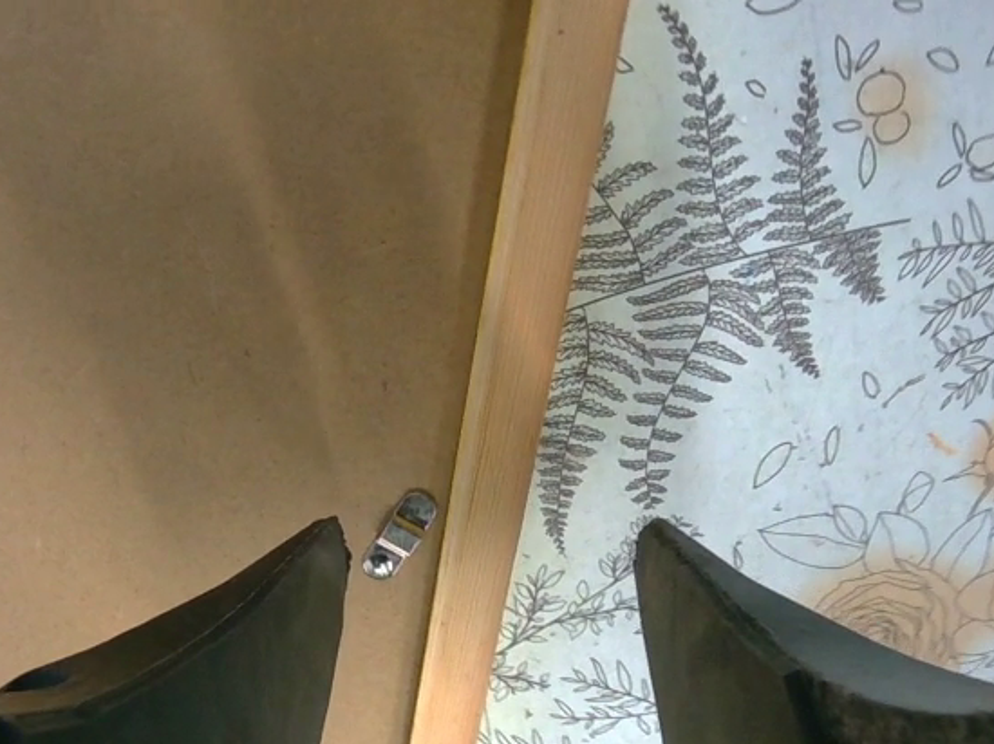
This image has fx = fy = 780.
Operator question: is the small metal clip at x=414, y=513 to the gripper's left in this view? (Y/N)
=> Y
